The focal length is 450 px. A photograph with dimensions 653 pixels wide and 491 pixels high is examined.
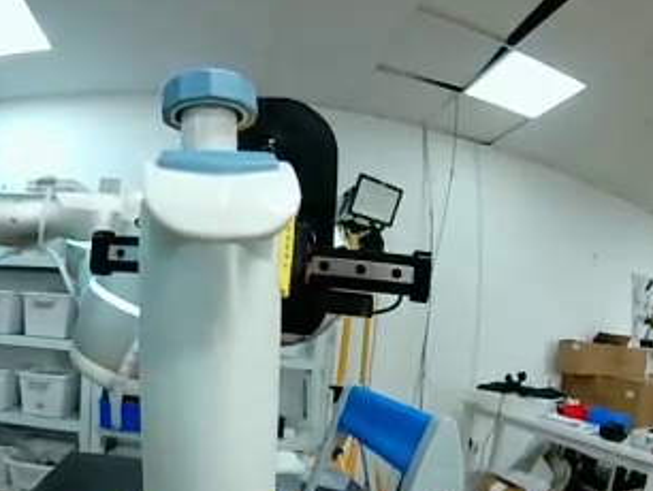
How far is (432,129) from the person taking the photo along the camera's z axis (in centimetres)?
329.2

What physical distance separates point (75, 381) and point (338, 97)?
93.99 inches

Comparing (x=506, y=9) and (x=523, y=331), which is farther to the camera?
(x=523, y=331)

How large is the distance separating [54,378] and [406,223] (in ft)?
7.837

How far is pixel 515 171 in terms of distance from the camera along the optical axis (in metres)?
3.462

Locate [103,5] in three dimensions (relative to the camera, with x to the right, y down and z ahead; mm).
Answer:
(-1000, -1285, 1856)

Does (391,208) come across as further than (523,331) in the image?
No

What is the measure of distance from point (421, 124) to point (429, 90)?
1.584 feet

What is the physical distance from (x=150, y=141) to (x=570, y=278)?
3.411 m

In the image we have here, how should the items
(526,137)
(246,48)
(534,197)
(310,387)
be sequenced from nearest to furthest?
(246,48) < (310,387) < (526,137) < (534,197)

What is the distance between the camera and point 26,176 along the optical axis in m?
2.462

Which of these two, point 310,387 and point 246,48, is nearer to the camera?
point 246,48

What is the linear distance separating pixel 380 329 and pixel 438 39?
5.919 ft

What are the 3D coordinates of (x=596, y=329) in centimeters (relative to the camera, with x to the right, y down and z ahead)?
(247.7, 57.8, 348.4)

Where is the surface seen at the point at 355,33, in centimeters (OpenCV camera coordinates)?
(21.3, -113.9, 223.7)

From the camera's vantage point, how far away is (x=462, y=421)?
2950 mm

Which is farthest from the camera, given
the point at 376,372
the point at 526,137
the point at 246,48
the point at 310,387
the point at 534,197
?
the point at 534,197

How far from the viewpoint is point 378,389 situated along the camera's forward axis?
9.228ft

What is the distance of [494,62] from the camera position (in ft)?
7.655

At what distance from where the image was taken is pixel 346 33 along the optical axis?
2.250 metres

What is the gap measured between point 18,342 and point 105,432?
0.654m

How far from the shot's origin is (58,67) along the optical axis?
7.597 feet

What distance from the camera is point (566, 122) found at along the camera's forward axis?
2.858 metres
